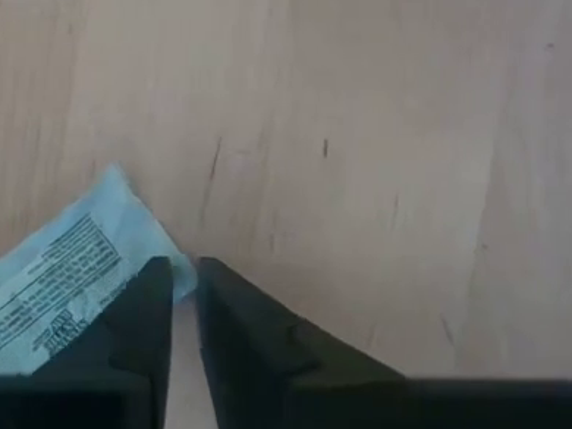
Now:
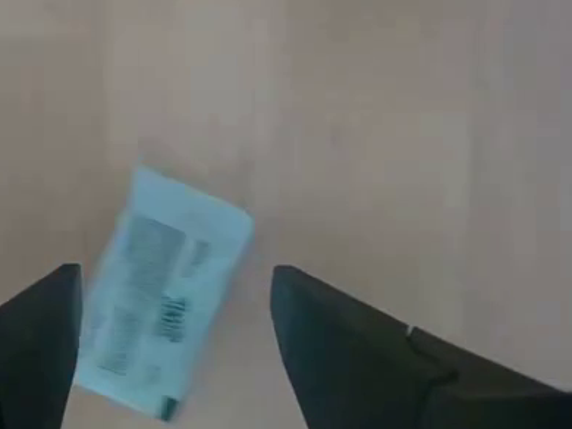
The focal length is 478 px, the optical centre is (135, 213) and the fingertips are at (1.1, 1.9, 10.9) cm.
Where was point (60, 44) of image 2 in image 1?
[41, 18]
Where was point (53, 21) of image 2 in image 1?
out of view
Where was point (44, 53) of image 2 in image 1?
[22, 25]
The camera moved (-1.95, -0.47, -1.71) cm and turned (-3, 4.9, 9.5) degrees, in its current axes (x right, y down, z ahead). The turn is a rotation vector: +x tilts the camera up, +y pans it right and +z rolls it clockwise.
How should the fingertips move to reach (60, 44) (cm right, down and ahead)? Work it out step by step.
Same point in image 1: (41, 18)
Lens distortion: small
Without the rotation = (41, 18) rotated by (3, -4.9, -9.5) degrees = (-40, 6)
Disparity in x = -40 - 60 = -100 px
Pixels from centre = -40 - 135 = -175 px
Depth = (focal length · move right - pixels from centre · move ahead) / disparity = (478 · (-1.95) - (-175) · (-1.71)) / (-100) = (-932.1 - 299.25) / (-100) = -1231.35 / (-100) = 12.3 cm
Right of the camera = (x - centre x) · depth / focal length = (60 - 135) · 12.3 / 478 = -1.9 cm
Down from the camera = (y - centre y) · depth / focal length = (44 - 213) · 12.3 / 478 = -4.3 cm
Offset = (right, down, depth) - fingertips = (-1.9, -4.3, 12.3) - (1.1, 1.9, 10.9) = (-3.0, -6.2, 1.4) cm
Would the fingertips close on that exact spot? no
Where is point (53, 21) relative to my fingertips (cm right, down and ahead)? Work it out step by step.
Same point in image 1: out of view, so can't triangulate
Depth ≈ 12.5 cm
Right of the camera = (x - centre x) · depth / focal length = (53 - 135) · 12.5 / 478 = -2.1 cm
Down from the camera = (y - centre y) · depth / focal length = (21 - 213) · 12.5 / 478 = -5.0 cm
Offset = (right, down, depth) - fingertips = (-2.1, -5.0, 12.5) - (1.1, 1.9, 10.9) = (-3.2, -6.9, 1.6) cm
Would the fingertips close on that exact spot? no
